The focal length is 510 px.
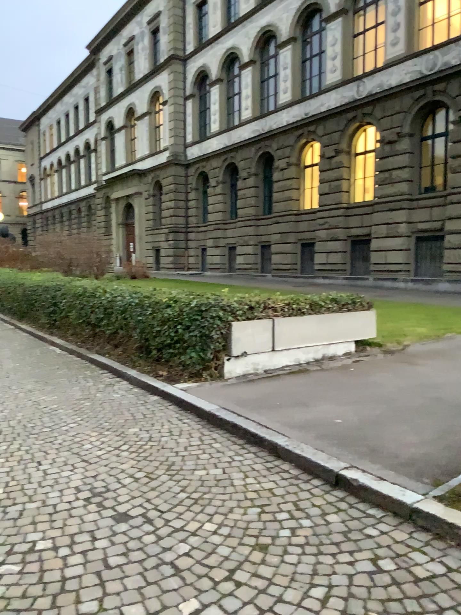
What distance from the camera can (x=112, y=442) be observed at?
170 inches

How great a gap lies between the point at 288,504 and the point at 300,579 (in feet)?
2.44

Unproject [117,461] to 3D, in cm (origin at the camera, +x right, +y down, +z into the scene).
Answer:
(-86, 123, 390)

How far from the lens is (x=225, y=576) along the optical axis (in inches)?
97.1

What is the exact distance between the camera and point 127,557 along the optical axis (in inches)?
104

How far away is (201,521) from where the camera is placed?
9.82 ft

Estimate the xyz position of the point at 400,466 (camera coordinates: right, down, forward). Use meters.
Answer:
(1.18, 1.14, 3.50)

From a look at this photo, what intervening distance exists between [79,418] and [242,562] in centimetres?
281

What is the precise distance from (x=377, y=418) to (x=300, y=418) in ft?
2.21

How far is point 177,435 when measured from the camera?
4.53 metres

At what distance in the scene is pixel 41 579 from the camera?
2.45m

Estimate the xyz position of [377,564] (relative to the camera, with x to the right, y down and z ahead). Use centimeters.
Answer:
(74, 133, 256)

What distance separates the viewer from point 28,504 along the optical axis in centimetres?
321

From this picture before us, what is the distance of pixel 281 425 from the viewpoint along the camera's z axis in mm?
4371

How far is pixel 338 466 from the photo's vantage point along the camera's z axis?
11.6 feet
